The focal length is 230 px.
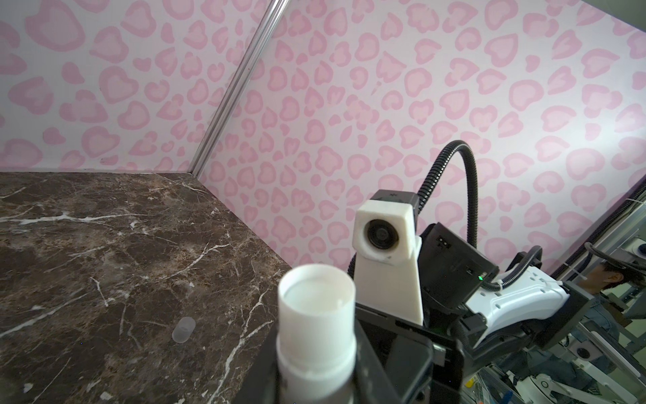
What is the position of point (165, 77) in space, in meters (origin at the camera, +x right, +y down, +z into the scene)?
(-0.365, -0.284, 0.554)

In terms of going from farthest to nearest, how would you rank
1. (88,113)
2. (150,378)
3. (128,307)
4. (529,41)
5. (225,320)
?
(529,41)
(88,113)
(225,320)
(128,307)
(150,378)

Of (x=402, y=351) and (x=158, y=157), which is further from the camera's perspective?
(x=158, y=157)

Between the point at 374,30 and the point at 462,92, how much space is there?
0.953ft

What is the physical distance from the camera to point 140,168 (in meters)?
0.641

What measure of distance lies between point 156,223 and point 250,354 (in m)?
0.332

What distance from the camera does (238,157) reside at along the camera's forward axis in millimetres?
786

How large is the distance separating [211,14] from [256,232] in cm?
58.3

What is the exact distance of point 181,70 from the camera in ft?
1.891

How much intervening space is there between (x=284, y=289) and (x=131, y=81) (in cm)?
64.6

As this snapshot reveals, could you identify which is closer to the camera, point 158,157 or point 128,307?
point 128,307

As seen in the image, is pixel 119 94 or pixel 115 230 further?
pixel 119 94

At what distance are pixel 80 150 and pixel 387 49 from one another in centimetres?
79.0

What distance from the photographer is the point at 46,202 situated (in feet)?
1.282

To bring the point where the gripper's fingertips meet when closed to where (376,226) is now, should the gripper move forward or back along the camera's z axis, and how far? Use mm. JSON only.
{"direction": "forward", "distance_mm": 49}

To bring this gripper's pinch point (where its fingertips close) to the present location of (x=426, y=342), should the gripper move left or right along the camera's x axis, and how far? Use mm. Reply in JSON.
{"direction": "right", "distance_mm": 65}

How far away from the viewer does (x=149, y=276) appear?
398 mm

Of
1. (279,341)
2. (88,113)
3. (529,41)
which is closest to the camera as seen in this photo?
(279,341)

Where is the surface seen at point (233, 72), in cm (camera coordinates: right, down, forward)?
(-25.5, -38.0, 71.2)

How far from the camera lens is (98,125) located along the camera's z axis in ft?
1.622

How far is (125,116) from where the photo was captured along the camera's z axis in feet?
1.743

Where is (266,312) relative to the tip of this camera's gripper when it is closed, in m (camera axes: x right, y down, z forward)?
(-0.105, 0.178, 0.405)

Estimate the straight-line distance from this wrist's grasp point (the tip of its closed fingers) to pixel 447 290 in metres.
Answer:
0.160

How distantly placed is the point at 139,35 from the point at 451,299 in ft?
2.225

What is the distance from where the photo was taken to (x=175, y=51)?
53.8cm

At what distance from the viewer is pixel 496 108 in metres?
0.584

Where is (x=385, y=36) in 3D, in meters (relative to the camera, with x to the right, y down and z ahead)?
(0.200, -0.433, 0.634)
